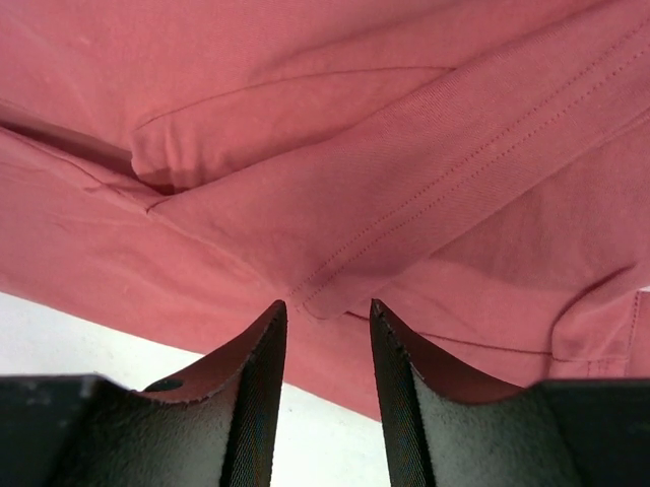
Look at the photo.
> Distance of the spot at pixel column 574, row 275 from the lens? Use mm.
Depth: 165 mm.
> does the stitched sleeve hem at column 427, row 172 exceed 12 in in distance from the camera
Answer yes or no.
no
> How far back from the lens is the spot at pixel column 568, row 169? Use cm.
Depth: 14.3 cm.
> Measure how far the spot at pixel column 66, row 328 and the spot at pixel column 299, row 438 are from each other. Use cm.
It's about 17.9 cm.
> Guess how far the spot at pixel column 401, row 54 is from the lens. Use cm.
Roughly 14.3 cm.
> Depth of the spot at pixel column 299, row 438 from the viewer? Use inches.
I'd say 10.6 in.
